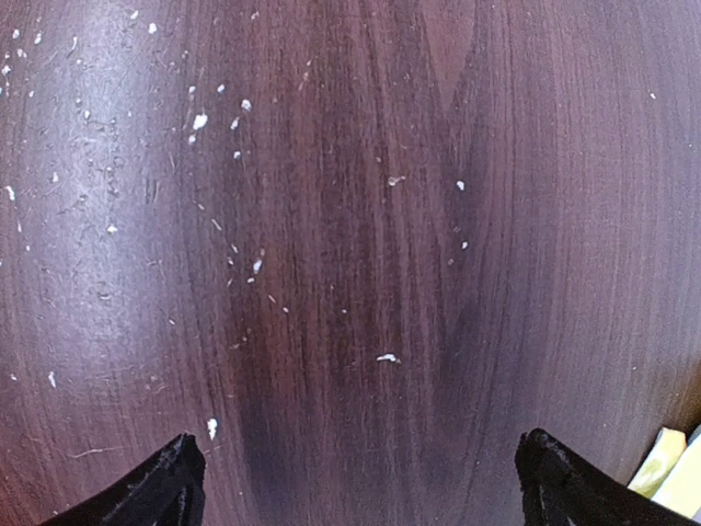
Question: Not the pixel distance, the real one: how far is point <370, 253> from point <275, 329> (cm)? Write numbers in words.
Answer: four centimetres

Question: Say the depth of point <493, 82>. I need it in cm. Write numbers in words.
Answer: thirteen centimetres

Question: Check whether the distance from the camera to point <279, 377> is below 6.3 centimetres. Reply YES or NO.
Answer: NO

Question: Point <275, 329> closer than 4.9 centimetres to the lens? Reply YES or NO.
Answer: NO

Question: what is distance of point <364, 473> to the camera
I need it in cm. Write numbers in words.
Answer: thirteen centimetres

Question: Would you say point <71, 59> is behind point <222, 491>, depth-wise, from the camera's view? Reply YES or NO.
Answer: NO

Question: Estimate the distance between the camera and point <370, 253>. I need it in cm. Write numbers in words.
Answer: twelve centimetres

